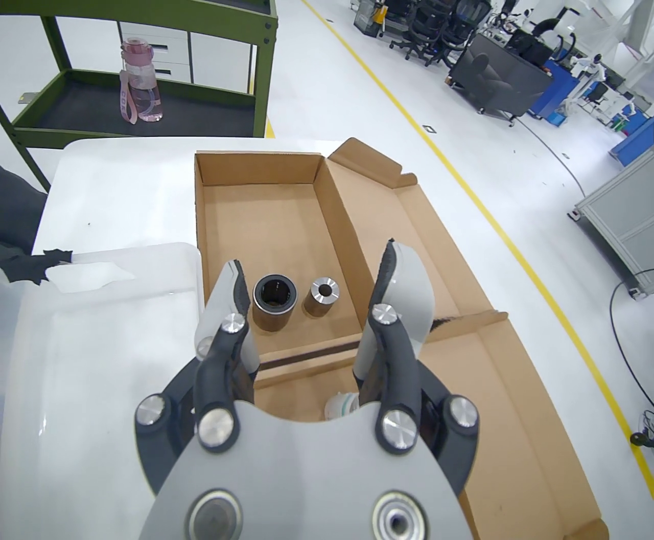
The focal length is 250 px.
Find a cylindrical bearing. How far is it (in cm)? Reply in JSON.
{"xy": [323, 293], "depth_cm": 33.3}
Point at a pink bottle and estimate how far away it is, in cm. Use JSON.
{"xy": [137, 53], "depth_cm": 60.4}
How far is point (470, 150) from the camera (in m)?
2.19
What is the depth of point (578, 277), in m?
1.68
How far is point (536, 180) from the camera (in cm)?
232.4
